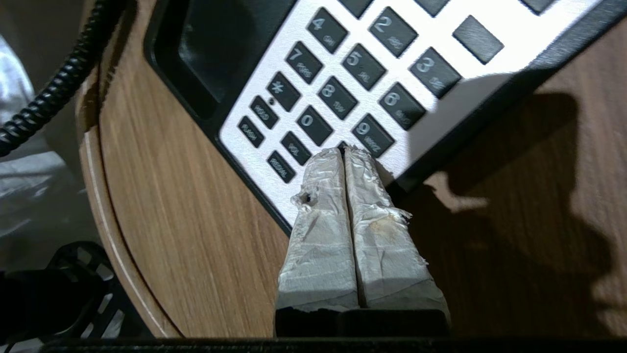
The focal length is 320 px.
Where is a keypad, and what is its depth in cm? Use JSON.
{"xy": [342, 97], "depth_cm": 11.4}
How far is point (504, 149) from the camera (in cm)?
12.9
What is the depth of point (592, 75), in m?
0.11
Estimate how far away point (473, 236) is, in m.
0.14
